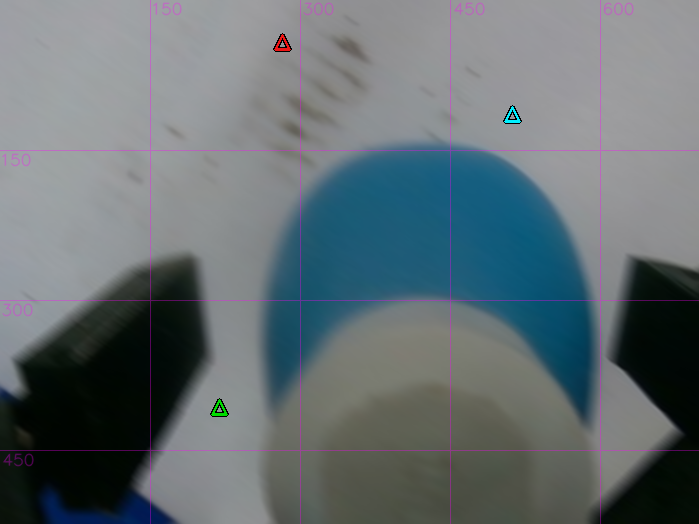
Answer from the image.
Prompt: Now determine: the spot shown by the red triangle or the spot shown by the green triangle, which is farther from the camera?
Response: the spot shown by the green triangle

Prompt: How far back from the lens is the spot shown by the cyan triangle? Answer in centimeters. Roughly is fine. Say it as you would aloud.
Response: twenty-one centimetres

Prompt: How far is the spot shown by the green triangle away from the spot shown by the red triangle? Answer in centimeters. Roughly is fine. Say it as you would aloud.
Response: nineteen centimetres

